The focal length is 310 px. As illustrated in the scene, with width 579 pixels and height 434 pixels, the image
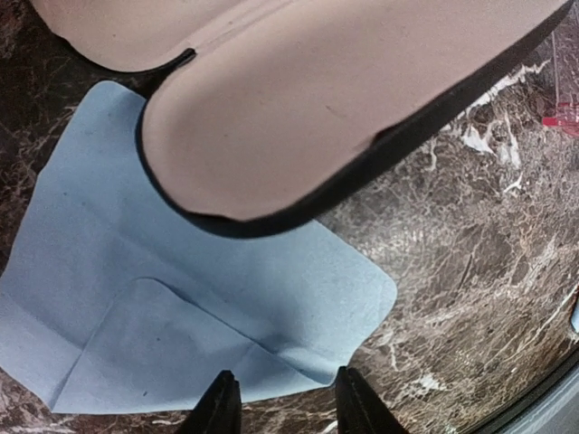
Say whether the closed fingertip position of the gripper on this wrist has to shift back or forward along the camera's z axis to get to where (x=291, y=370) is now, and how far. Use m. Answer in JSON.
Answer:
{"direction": "forward", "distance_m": 0.021}

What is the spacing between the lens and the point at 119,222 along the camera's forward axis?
0.090 meters

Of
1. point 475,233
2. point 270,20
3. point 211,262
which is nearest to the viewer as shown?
point 270,20

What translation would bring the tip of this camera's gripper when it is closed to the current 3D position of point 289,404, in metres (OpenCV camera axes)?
(0.001, 0.028, 0.027)

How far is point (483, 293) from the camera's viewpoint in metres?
0.130

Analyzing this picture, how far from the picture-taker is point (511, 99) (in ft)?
0.364

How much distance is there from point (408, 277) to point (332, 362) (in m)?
0.046

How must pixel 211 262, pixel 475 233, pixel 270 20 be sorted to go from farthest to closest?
pixel 475 233 > pixel 211 262 > pixel 270 20

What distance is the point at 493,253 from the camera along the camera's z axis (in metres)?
0.126

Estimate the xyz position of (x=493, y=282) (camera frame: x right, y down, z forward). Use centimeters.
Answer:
(10.8, 3.3, 13.1)

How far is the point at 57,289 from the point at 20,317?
0.086ft

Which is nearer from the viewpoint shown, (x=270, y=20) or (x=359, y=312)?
(x=270, y=20)

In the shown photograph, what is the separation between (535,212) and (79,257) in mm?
209

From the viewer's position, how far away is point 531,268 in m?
0.137

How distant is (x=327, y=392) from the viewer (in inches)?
4.81

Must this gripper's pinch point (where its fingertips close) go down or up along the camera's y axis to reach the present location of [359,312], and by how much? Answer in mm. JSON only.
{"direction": "up", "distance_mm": 18}

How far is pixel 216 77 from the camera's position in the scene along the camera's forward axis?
76mm

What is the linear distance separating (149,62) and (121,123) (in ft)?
0.072

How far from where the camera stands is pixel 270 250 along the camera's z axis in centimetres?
10.2

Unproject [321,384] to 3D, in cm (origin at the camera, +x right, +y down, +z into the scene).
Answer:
(1.7, 7.1, 11.9)

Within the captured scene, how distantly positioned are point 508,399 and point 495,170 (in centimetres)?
19.2

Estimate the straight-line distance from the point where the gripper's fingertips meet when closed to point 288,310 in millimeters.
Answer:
26

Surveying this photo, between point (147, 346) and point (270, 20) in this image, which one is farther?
point (147, 346)

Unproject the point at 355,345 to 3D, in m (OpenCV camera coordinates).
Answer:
(0.030, 0.052, 0.117)

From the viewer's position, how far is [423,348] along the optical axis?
5.07 inches

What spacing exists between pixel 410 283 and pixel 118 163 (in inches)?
4.58

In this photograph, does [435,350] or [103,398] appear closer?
[103,398]
